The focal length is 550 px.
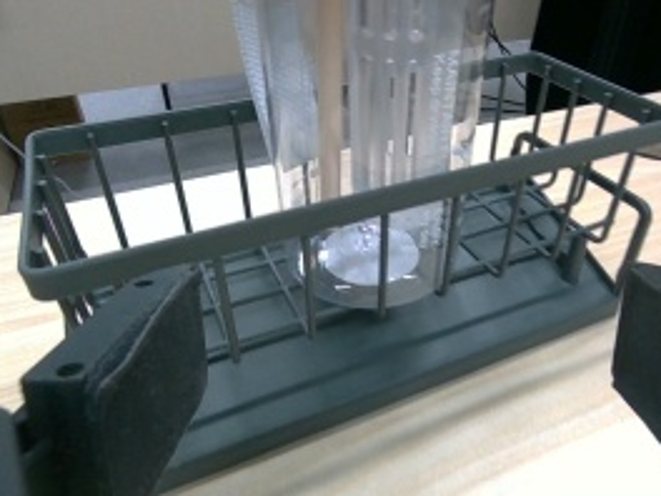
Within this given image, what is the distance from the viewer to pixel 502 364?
24.1 centimetres

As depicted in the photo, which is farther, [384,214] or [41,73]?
[41,73]

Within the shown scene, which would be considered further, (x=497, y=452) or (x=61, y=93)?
(x=61, y=93)

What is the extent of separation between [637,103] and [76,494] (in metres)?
0.238

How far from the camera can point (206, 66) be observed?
1486 millimetres

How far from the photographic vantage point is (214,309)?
23.5 cm

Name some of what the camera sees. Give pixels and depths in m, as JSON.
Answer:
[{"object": "basket", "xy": [339, 216], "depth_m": 0.162}]

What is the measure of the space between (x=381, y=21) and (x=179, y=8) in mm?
1389

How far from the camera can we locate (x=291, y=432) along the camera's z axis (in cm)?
20.9

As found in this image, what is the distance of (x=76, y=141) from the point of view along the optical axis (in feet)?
0.686

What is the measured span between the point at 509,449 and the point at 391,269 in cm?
8.7

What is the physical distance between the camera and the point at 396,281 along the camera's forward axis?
196 millimetres

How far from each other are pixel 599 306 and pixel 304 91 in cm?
18.0

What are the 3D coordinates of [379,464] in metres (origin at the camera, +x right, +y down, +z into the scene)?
(0.019, 0.082, 0.205)

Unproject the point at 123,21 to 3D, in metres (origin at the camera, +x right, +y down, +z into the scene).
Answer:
(-0.493, -0.544, 1.340)

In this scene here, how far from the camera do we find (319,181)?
0.570 feet

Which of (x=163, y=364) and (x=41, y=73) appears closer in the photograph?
(x=163, y=364)

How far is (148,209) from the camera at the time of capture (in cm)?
35.9
